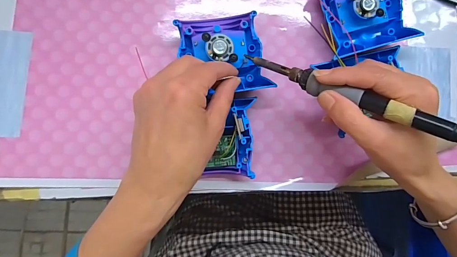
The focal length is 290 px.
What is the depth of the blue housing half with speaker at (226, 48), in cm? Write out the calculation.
Endpoints: (177, 56), (262, 44)
Actual span ≈ 8.5 cm
Span in pixels = √((262 - 177)² + (56 - 44)²) = 86 px
Distance = focal length × actual span / span in pixels = 290 × 8.5 / 86 = 28.7 cm
